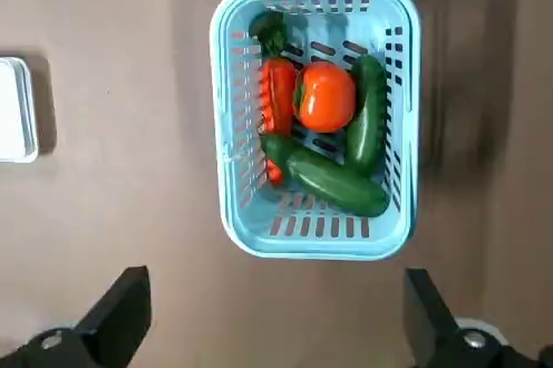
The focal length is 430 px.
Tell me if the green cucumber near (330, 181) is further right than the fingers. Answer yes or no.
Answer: Yes.
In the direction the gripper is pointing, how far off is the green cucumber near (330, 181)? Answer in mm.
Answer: 340 mm.
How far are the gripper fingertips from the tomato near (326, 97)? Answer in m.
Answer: 0.346 m.
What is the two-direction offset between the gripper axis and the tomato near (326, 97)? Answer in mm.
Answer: Right: 33 mm; up: 42 mm.
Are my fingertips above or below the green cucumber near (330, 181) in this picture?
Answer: Below.
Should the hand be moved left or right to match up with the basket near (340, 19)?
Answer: Right.
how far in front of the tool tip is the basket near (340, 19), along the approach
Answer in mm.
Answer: 405 mm.
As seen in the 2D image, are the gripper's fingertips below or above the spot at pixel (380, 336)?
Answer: Above.
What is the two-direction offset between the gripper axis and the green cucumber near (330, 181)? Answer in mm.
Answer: Right: 38 mm; down: 54 mm.
